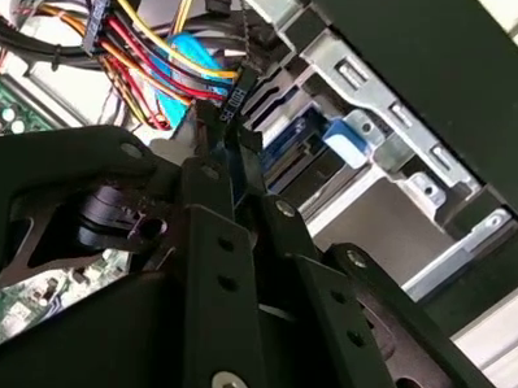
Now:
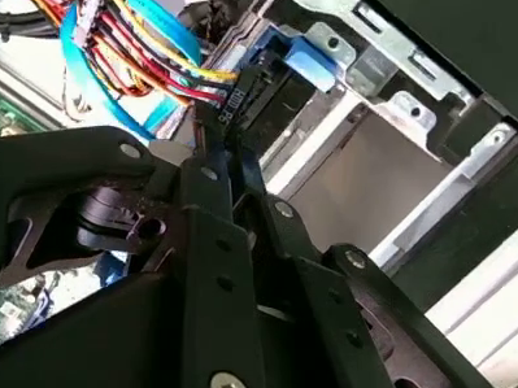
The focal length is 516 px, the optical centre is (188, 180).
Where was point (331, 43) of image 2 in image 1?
[365, 128]
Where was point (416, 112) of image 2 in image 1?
[429, 190]
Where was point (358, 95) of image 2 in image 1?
[381, 170]
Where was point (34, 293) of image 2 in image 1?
[46, 297]
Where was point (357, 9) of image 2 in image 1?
[392, 107]
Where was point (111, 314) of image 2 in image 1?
on the gripper
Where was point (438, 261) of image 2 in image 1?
[435, 318]
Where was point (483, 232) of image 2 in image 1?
[475, 298]
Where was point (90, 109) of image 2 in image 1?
hidden
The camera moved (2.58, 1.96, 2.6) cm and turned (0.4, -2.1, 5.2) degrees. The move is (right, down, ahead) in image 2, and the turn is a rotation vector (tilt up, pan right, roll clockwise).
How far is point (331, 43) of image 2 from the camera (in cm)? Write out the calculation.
Match in image 1: (365, 128)
Lens distortion: small
Without the rotation = (365, 128) rotated by (-0.4, 2.1, -5.2) degrees = (381, 114)
Disparity in y = 114 - 43 = 71 px
Pixels from centre = 114 - 180 = -66 px
Depth = (focal length × move down - pixels from centre × move ahead) / disparity = (516 × 1.96 - (-66) × 2.6) / 71 = (1011.36 - (-171.6)) / 71 = 1182.96 / 71 = 16.7 cm
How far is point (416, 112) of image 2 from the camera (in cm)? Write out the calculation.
Match in image 1: (429, 190)
Lens distortion: small
Without the rotation = (429, 190) rotated by (-0.4, 2.1, -5.2) degrees = (453, 171)
Disparity in y = 171 - 112 = 59 px
Pixels from centre = 171 - 180 = -9 px
Depth = (focal length × move down - pixels from centre × move ahead) / disparity = (516 × 1.96 - (-9) × 2.6) / 59 = (1011.36 - (-23.4)) / 59 = 1034.76 / 59 = 17.5 cm
